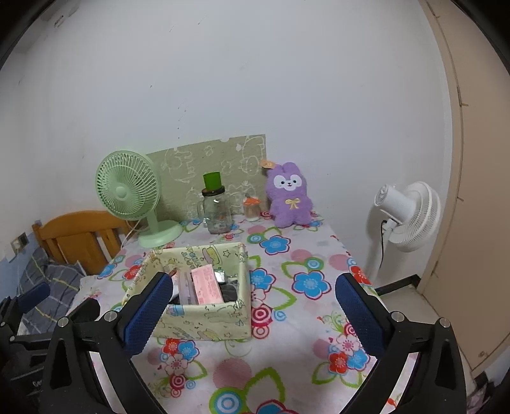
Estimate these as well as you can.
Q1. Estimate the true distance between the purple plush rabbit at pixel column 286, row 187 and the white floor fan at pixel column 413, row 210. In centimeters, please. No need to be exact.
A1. ~49 centimetres

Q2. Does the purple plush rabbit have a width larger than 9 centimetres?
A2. yes

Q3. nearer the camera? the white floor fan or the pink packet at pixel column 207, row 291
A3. the pink packet

